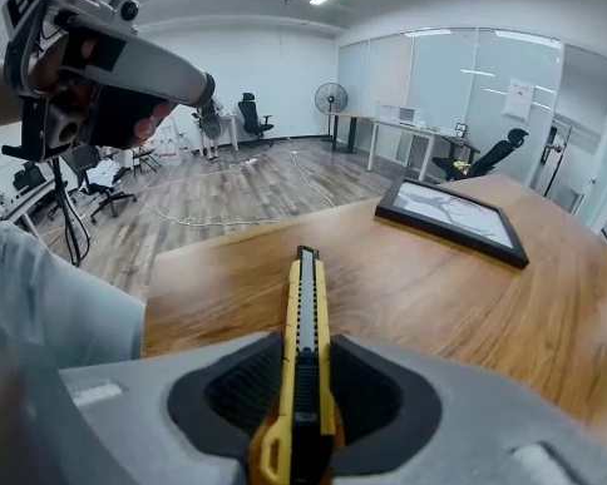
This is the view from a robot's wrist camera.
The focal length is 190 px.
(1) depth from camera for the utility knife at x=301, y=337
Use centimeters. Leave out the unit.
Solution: 11.1
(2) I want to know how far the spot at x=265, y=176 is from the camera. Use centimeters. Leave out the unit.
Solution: 252.4
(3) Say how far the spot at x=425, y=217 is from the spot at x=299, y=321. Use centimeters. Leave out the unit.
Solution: 19.4
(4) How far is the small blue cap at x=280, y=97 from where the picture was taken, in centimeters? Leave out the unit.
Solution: No small blue cap visible
